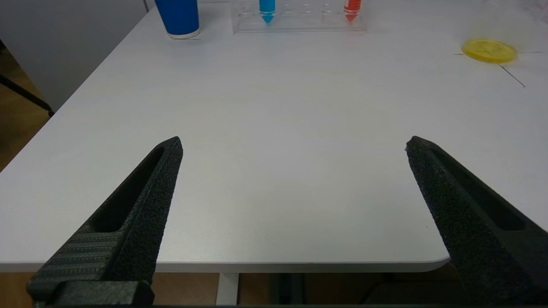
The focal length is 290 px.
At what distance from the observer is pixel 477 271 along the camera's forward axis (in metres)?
0.08

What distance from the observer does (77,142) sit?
1.132 ft

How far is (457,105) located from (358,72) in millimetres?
141

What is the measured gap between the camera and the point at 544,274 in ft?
0.20

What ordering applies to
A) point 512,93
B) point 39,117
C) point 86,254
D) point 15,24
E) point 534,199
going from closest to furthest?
1. point 86,254
2. point 534,199
3. point 512,93
4. point 15,24
5. point 39,117

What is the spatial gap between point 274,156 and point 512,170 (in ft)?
0.83

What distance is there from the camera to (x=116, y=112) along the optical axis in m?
0.38

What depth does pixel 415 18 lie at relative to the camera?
1.795ft

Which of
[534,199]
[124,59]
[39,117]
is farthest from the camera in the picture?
[39,117]

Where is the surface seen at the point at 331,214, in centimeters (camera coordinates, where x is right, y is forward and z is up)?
(5.4, 26.6, -5.6)

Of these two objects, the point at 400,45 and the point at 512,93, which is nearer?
the point at 512,93

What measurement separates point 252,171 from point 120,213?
22.3cm

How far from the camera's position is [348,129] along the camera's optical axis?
1.137 feet

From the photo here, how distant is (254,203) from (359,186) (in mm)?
107

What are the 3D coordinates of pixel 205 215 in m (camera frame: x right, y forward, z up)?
(-0.065, 0.268, -0.058)

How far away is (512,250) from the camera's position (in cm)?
6.7

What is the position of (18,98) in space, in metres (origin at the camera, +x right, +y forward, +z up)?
(-1.649, 1.806, 0.358)

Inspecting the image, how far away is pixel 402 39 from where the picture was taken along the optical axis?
1.625ft

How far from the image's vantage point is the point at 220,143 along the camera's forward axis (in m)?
0.34

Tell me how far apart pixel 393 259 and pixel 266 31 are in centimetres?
44.3

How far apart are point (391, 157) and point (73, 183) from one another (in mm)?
346

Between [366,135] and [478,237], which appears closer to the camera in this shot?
[478,237]

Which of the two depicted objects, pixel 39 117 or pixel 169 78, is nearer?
pixel 169 78
